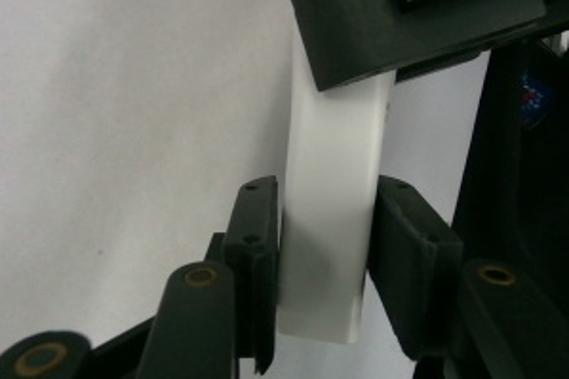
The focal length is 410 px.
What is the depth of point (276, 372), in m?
0.163
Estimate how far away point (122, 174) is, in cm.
14.3
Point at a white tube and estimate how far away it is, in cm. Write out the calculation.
Location: (337, 117)
Edge pixels: (287, 183), (376, 189)
Size in the image = √((376 − 287)² + (189 − 183)²) = 89 px
Actual size ≈ 1.9 cm
Depth = focal length × actual size / size in the image = 410 × 1.9 / 89 = 8.8 cm
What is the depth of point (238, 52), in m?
0.159
